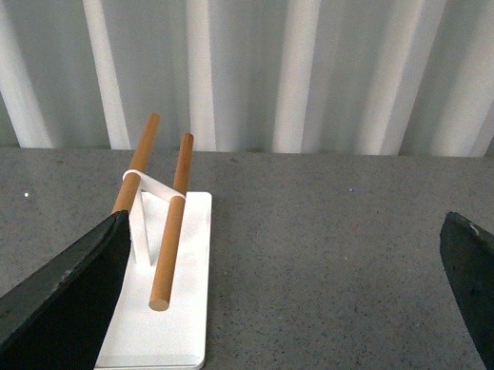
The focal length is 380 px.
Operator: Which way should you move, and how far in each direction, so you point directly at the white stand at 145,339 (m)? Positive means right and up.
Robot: (-0.108, -0.274)
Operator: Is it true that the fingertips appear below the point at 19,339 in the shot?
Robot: no
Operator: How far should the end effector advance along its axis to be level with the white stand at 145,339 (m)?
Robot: 0.146
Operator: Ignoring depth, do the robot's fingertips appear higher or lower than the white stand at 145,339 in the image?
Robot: higher
